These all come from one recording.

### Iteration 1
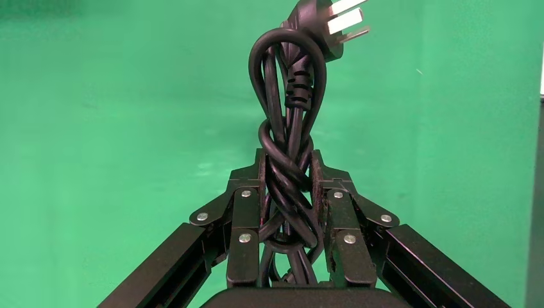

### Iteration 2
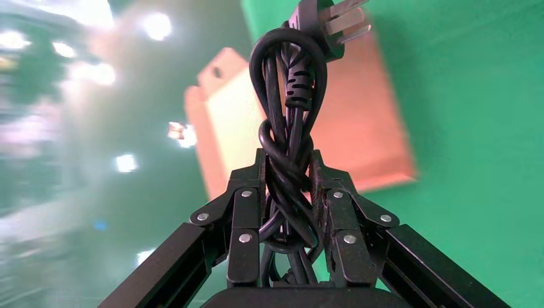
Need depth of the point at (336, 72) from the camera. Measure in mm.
449

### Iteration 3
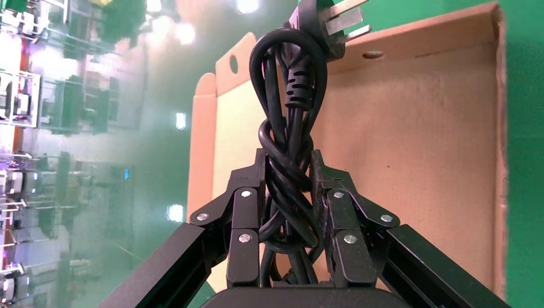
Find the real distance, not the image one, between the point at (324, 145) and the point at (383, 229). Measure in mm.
202
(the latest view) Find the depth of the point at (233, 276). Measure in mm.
83
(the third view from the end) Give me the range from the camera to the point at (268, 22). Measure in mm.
266
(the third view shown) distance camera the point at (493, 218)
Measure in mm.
209
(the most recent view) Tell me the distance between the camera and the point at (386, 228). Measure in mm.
105
